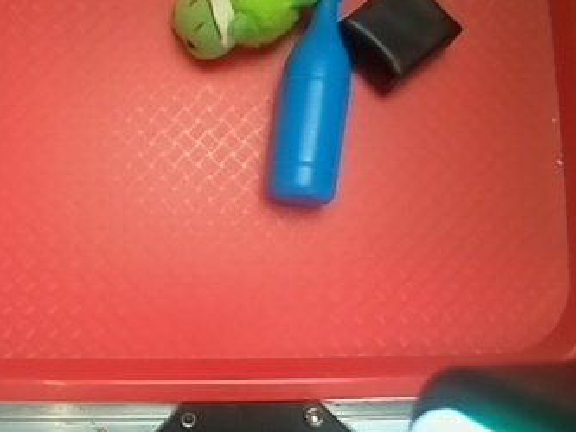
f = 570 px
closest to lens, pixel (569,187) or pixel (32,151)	Pixel (32,151).
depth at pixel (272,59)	301 mm.
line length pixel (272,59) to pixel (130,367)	171 mm.
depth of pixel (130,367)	265 mm.
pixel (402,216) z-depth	302 mm.
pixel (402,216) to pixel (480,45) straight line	103 mm.
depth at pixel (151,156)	284 mm.
